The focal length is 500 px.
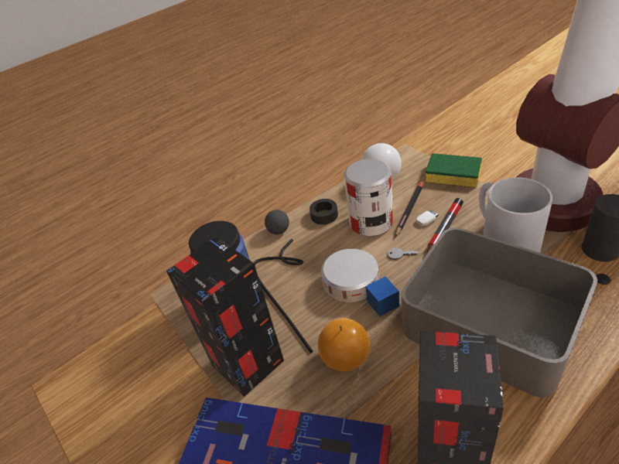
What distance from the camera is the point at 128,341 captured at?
74.3 cm

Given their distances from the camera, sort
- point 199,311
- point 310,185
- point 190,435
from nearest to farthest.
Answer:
point 199,311 < point 190,435 < point 310,185

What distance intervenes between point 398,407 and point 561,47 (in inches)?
41.65

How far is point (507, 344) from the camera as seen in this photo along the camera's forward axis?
0.566 metres

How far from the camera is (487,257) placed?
71.3 centimetres

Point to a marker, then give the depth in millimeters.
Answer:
(446, 221), 812 millimeters

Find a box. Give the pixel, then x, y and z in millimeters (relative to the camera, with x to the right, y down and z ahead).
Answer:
(458, 398), at (123, 137, 411)

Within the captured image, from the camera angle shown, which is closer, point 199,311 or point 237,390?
point 199,311

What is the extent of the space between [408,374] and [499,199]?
30.1cm

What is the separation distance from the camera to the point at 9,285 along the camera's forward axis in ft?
7.074

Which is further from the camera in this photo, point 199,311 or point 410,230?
point 410,230

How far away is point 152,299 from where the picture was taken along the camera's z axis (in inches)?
77.78

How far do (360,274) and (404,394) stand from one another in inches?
7.09

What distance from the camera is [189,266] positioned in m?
0.559

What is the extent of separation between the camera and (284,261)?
2.666ft

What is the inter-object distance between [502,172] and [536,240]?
0.242 meters

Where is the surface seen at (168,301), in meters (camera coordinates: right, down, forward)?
(-0.223, 0.109, 0.789)

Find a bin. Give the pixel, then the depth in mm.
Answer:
(501, 304), 692 mm

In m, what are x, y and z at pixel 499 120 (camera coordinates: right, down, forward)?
(0.395, -0.233, 1.039)

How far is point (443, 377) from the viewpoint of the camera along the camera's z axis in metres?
0.427
